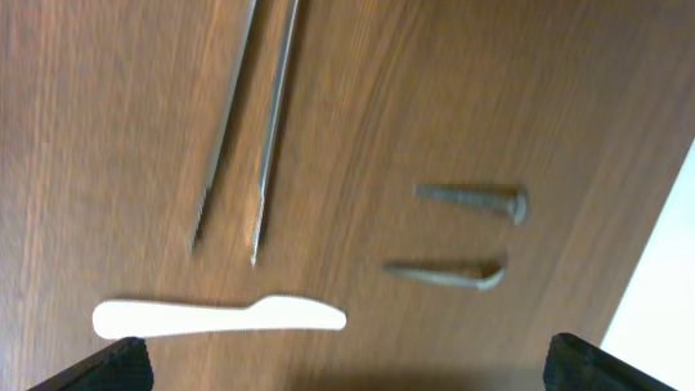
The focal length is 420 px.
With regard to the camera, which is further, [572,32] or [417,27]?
[572,32]

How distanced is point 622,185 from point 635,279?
5.41 inches

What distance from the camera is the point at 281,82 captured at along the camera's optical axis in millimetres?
259

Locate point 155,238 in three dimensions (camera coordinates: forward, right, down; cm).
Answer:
(25.5, -11.8, 2.6)

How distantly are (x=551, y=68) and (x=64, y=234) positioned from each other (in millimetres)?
372

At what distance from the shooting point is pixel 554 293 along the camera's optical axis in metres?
0.438

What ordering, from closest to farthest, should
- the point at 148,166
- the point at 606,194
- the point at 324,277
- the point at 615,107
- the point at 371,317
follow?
the point at 148,166
the point at 324,277
the point at 371,317
the point at 615,107
the point at 606,194

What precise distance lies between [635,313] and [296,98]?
0.478 m

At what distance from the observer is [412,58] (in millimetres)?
294

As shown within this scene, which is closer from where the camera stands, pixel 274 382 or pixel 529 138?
pixel 274 382

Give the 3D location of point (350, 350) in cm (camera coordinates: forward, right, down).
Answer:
(34.2, 0.3, 12.9)

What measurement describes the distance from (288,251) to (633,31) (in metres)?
0.366

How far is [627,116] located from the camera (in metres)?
0.408

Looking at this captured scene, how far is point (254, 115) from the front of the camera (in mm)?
260

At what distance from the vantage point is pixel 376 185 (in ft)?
1.016

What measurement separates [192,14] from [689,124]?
1.681ft

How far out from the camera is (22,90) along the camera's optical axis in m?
0.210

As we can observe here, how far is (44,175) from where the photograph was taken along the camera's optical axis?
22.3 cm

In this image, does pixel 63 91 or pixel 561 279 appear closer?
pixel 63 91

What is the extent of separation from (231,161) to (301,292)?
0.111 meters

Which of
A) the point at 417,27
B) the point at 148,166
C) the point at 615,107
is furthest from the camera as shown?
the point at 615,107

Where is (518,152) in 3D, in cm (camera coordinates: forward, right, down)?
(35.9, 14.7, -3.7)

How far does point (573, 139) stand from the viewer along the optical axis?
1.261 feet
